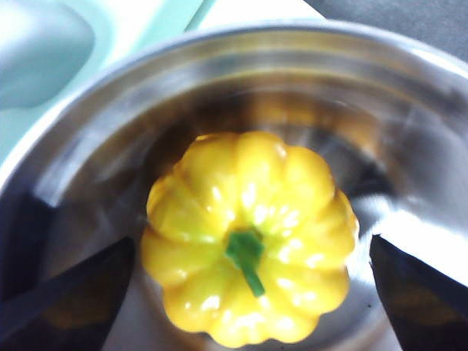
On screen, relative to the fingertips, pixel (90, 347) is lower.
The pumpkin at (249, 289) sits 0.6 in from the gripper's fingertips.
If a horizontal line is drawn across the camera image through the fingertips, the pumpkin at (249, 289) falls below it.
